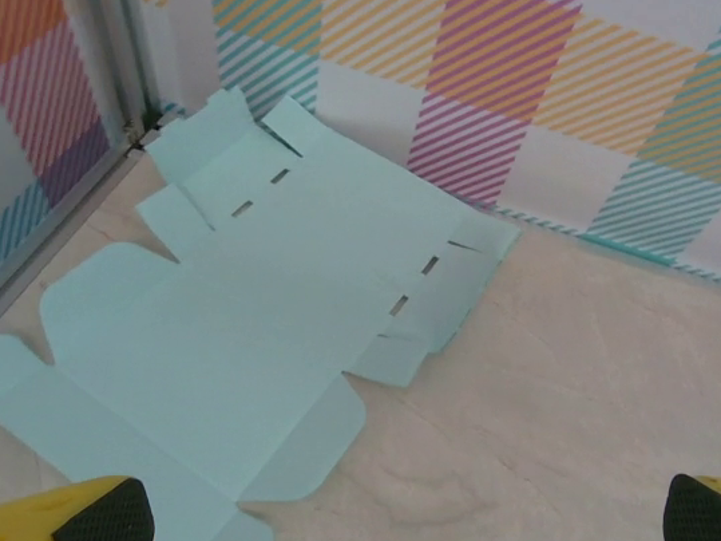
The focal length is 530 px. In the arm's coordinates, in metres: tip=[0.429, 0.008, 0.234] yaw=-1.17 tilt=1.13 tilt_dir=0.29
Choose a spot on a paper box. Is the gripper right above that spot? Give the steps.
Paper box: pixel (252, 318)
Where the gripper would land: below the image
Error right in the image ≈ -0.061 m
Error up in the image ≈ 0.186 m
Image right, in the arm's axes = (cos(yaw), sin(yaw)) = (cos(-1.17), sin(-1.17)) = (0.390, -0.921)
Image up, in the arm's axes = (-sin(yaw), cos(yaw)) = (0.921, 0.390)
Move = error right * image right + error up * image up = -0.061 * (0.390, -0.921) + 0.186 * (0.921, 0.390) = (0.148, 0.129) m
Target = tip + move = (0.429, 0.008) + (0.148, 0.129) = (0.577, 0.137) m
Length of the move = sqrt(0.148^2 + 0.129^2) = 0.196 m
Lined up (within 0.02 m)? 0.196 >= 0.02, so no
